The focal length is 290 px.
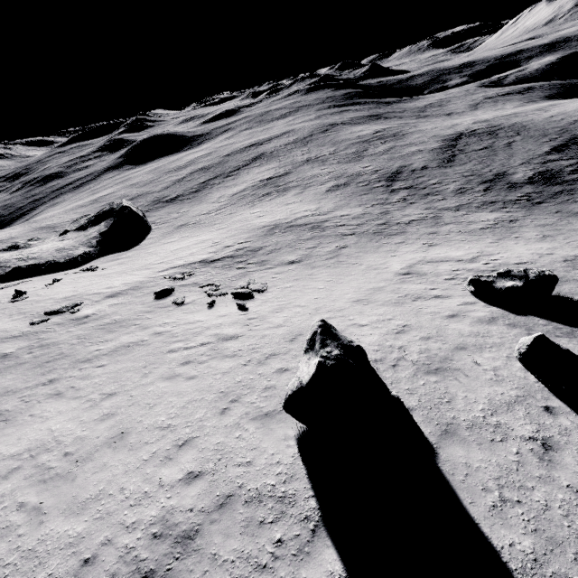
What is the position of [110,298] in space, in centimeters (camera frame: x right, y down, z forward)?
(-1199, 64, 1942)

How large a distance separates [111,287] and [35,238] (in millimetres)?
40380

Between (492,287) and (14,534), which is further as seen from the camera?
(492,287)

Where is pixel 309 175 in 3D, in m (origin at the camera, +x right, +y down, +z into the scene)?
(3.42, -19.08, 48.66)

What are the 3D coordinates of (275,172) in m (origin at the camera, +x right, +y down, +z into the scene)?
(-2.58, -23.00, 56.84)

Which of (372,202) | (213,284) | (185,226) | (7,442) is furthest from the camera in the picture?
(185,226)

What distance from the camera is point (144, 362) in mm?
11812

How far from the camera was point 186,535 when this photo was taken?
6.14 meters

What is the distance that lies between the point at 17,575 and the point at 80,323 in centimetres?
1260

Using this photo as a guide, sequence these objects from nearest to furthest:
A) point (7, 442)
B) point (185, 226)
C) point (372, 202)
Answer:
point (7, 442)
point (372, 202)
point (185, 226)

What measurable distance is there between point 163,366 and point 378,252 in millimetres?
16515

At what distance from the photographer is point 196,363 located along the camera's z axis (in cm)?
1130

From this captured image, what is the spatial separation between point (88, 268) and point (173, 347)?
77.1ft

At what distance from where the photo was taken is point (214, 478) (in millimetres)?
7102

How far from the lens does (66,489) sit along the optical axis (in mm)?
7320

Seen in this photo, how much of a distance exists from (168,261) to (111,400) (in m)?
18.5

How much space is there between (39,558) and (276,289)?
541 inches

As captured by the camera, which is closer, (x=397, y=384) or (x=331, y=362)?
(x=331, y=362)

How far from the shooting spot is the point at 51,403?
10.3 metres

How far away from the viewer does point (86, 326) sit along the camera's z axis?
1573 cm

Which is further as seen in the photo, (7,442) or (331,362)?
(7,442)

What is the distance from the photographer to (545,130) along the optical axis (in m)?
40.6

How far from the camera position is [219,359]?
37.2ft
